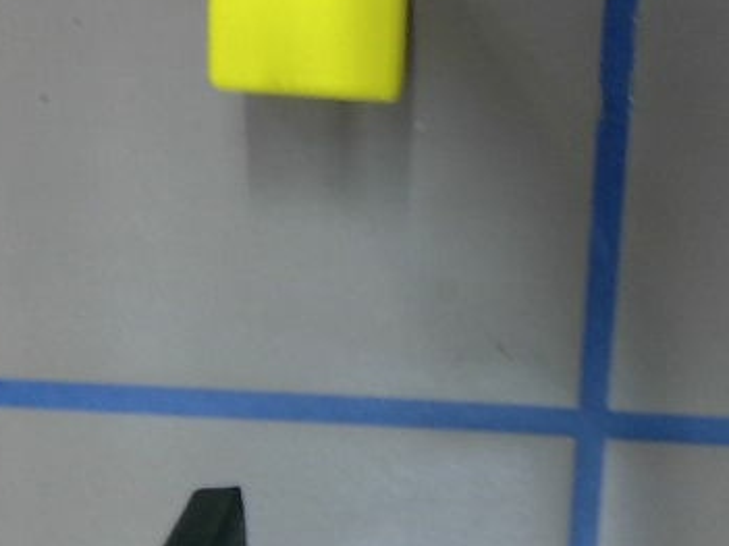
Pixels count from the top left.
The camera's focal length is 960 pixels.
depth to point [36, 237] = 31.1 centimeters
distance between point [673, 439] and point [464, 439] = 6.8 centimeters
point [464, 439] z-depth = 32.1 centimeters
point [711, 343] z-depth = 30.2 centimeters
